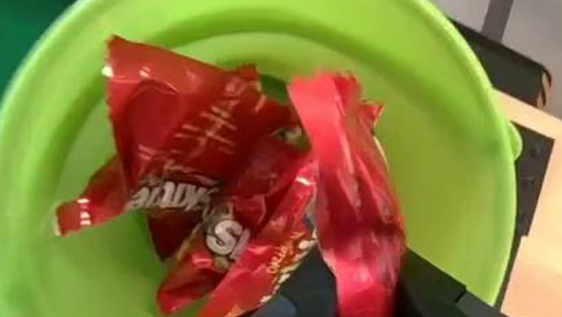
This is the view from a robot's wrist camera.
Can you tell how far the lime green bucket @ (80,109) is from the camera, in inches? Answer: About 5.2 inches.
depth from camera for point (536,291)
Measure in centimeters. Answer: About 27.2 centimeters.
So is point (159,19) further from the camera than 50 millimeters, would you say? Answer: Yes.
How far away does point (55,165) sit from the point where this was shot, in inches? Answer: About 5.1 inches.
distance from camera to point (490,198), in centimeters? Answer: About 14.2 centimeters.
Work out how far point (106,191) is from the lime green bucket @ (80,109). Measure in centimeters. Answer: About 2.5 centimeters.
